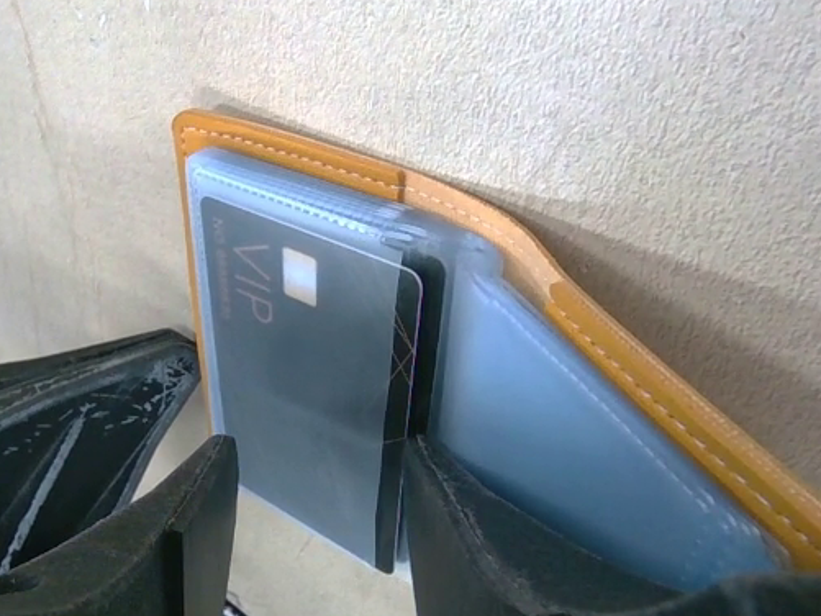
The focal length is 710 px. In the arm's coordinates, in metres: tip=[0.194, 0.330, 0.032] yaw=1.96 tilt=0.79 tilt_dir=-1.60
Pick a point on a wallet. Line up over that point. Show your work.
Wallet: at (412, 328)
Where the gripper would land: (341, 434)
Error right in the image ~ 0.016 m
Error up in the image ~ 0.033 m
Image right, in the arm's axes = (cos(yaw), sin(yaw)) = (cos(1.96), sin(1.96)) = (-0.379, 0.925)
Image up, in the arm's axes = (-sin(yaw), cos(yaw)) = (-0.925, -0.379)
Move = error right * image right + error up * image up = 0.016 * (-0.379, 0.925) + 0.033 * (-0.925, -0.379) = (-0.037, 0.002) m
Target = tip + move = (0.194, 0.330) + (-0.037, 0.002) = (0.157, 0.332) m
Distance to move = sqrt((-0.037)**2 + 0.002**2) = 0.037 m
Lined up before the move (within 0.02 m)? 0.037 >= 0.02, so no
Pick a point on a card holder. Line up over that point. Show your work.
Card holder: at (648, 413)
Where the gripper would land: (341, 434)
Error right in the image ~ 0.058 m
Error up in the image ~ 0.037 m
Image right, in the arm's axes = (cos(yaw), sin(yaw)) = (cos(1.96), sin(1.96)) = (-0.379, 0.925)
Image up, in the arm's axes = (-sin(yaw), cos(yaw)) = (-0.925, -0.379)
Move = error right * image right + error up * image up = 0.058 * (-0.379, 0.925) + 0.037 * (-0.925, -0.379) = (-0.056, 0.040) m
Target = tip + move = (0.194, 0.330) + (-0.056, 0.040) = (0.138, 0.370) m
Distance to move = sqrt((-0.056)**2 + 0.040**2) = 0.069 m
Lined up before the move (within 0.02 m)? 0.069 >= 0.02, so no
